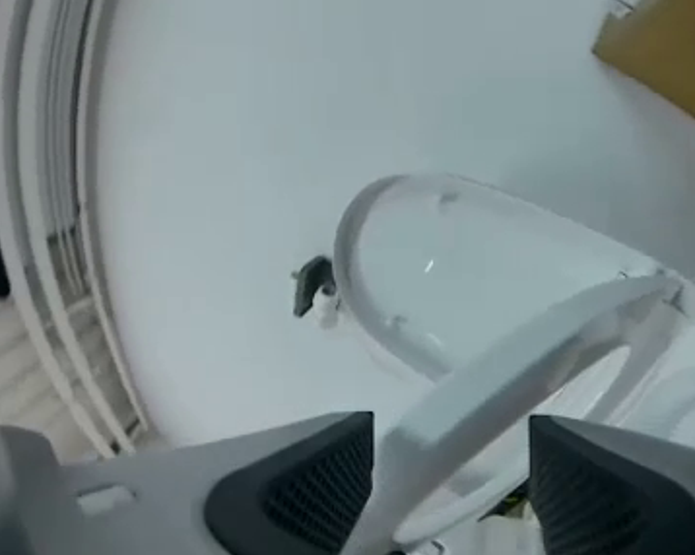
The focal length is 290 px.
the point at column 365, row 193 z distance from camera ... 52.7 cm
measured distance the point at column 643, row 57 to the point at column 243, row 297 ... 127.5 cm
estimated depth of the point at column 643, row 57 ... 26.5 cm
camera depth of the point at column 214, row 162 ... 91.3 cm
